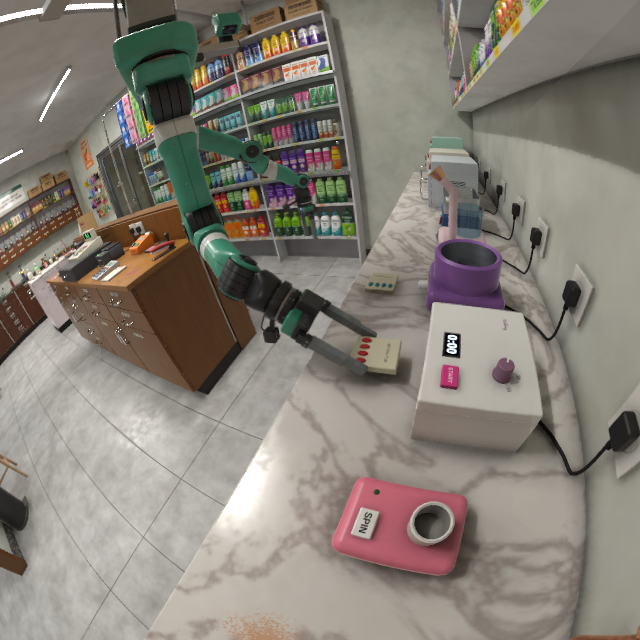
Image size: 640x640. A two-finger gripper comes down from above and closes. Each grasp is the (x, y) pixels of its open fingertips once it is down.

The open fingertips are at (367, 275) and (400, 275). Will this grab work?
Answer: No

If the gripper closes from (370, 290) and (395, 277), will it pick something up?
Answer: No

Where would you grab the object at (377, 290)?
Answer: [[367, 280], [400, 284]]

